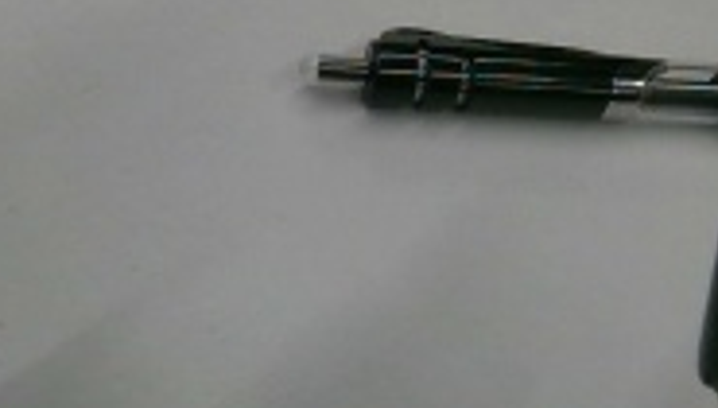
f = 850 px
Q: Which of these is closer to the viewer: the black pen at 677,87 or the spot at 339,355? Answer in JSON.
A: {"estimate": "spot at 339,355"}
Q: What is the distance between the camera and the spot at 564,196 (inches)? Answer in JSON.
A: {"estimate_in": 6.0}
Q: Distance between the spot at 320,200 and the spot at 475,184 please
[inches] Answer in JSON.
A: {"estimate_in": 1.1}
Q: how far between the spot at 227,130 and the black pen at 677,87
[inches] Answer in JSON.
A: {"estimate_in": 3.2}
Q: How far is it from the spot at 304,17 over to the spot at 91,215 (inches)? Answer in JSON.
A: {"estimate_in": 2.4}
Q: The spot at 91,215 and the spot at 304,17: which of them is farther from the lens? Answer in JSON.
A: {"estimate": "spot at 304,17"}
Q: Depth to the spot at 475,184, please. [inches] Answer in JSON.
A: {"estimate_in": 5.9}
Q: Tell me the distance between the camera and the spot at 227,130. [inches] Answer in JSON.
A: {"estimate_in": 5.8}
